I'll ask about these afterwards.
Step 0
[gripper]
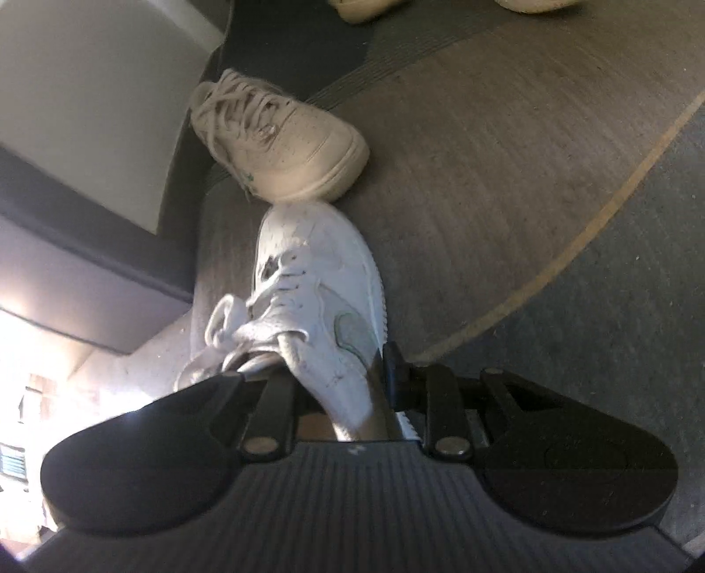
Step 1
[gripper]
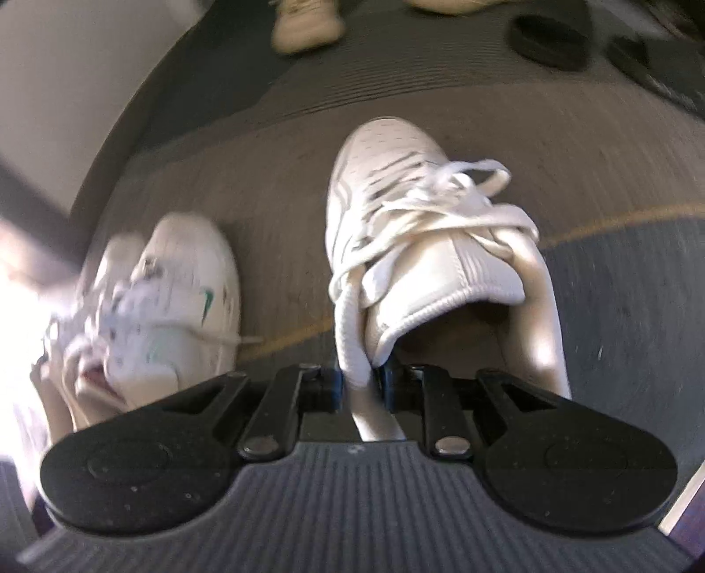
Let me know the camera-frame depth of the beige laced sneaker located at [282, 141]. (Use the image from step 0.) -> 273 mm
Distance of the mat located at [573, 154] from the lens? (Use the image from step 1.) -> 260 mm
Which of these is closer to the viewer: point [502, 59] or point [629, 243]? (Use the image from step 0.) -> Point [629, 243]
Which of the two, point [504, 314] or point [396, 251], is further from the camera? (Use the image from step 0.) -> Point [396, 251]
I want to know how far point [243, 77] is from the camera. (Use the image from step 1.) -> 485 mm
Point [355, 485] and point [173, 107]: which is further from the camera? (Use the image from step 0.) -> Point [173, 107]
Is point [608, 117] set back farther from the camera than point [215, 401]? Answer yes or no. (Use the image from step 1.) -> Yes
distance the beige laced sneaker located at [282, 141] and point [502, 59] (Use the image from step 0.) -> 245 mm
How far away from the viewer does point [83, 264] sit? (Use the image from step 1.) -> 375 mm
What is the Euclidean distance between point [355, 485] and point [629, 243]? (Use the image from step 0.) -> 223 mm
